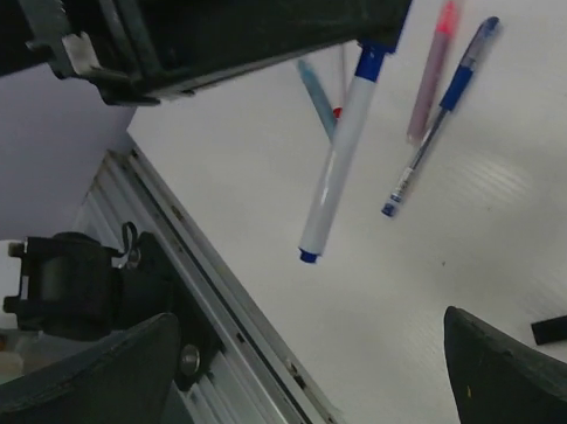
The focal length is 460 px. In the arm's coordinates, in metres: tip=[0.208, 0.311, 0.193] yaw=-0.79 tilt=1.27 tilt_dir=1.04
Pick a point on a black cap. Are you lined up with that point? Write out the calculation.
Black cap: at (566, 327)
Spot straight below the gripper: (495, 358)
Offset right in the picture ≈ 0.043 m
Offset up in the picture ≈ 0.012 m
Picture right, in the arm's axes = (cos(yaw), sin(yaw)) = (cos(-0.79), sin(-0.79)) = (0.704, -0.710)
Picture up, in the arm's axes = (-sin(yaw), cos(yaw)) = (0.710, 0.704)
Move = offset right * picture right + offset up * picture up = 0.043 * (0.704, -0.710) + 0.012 * (0.710, 0.704) = (0.039, -0.022) m
Target = tip + move = (0.208, 0.311) + (0.039, -0.022) = (0.247, 0.289) m
Distance to move = sqrt(0.039^2 + (-0.022)^2) = 0.045 m
Lined up (within 0.02 m)? 0.045 >= 0.02, so no
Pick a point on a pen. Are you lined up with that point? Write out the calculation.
Pen: at (465, 70)
Spot straight below the gripper: (495, 358)
Offset right in the picture ≈ 0.009 m, after correcting for the viewing angle (in raw pixels, the point is left of the landing spot)
Offset up in the picture ≈ 0.190 m
Picture right, in the arm's axes = (cos(yaw), sin(yaw)) = (cos(-0.79), sin(-0.79)) = (0.704, -0.710)
Picture up, in the arm's axes = (-sin(yaw), cos(yaw)) = (0.710, 0.704)
Move = offset right * picture right + offset up * picture up = 0.009 * (0.704, -0.710) + 0.190 * (0.710, 0.704) = (0.141, 0.127) m
Target = tip + move = (0.208, 0.311) + (0.141, 0.127) = (0.349, 0.438) m
Distance to move = sqrt(0.141^2 + 0.127^2) = 0.190 m
Lined up (within 0.02 m)? 0.190 >= 0.02, so no
